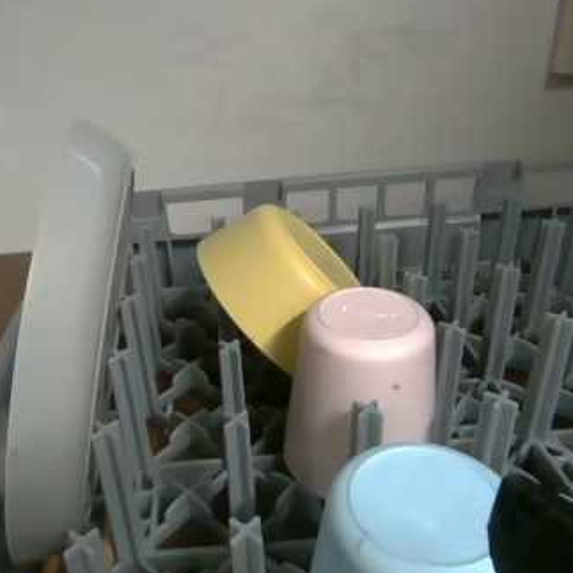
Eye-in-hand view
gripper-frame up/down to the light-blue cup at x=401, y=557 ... 0.059 m down.
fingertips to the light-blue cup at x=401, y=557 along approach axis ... 0.040 m.
